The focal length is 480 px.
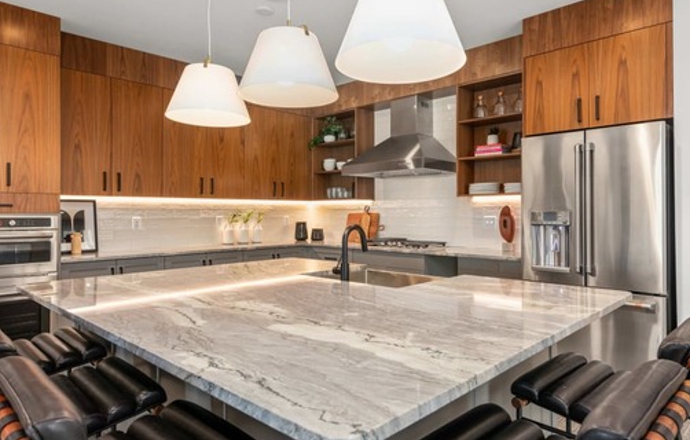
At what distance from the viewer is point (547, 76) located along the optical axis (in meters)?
3.54

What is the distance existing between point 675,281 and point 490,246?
168cm

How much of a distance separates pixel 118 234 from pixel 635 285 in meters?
4.22

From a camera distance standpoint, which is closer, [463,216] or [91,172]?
[91,172]

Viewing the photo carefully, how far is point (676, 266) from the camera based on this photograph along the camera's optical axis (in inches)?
118

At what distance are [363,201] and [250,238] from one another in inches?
53.3

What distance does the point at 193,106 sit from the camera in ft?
7.11

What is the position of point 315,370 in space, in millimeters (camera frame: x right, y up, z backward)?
(-64, -325, -1040)

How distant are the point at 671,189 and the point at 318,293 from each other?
2458 mm

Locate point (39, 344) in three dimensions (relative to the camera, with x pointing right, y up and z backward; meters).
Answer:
(-1.29, -0.52, -2.00)

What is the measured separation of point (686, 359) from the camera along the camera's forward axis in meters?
1.36

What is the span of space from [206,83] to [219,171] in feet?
9.14

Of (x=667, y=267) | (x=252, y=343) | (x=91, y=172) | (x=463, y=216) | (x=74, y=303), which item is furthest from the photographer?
(x=463, y=216)

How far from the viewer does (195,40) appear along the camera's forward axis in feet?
13.2

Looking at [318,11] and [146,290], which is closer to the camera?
[146,290]

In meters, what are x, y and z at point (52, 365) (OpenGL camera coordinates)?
(-1.13, -0.56, -1.84)

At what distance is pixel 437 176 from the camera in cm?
495

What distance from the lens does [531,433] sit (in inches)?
48.1

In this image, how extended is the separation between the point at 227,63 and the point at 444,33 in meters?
3.66

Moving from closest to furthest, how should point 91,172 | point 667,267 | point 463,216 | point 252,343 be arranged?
point 252,343 → point 667,267 → point 91,172 → point 463,216

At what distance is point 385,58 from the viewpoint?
1.77 m

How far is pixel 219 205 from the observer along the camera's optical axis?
5.24 meters

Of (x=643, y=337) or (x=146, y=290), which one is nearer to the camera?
(x=146, y=290)
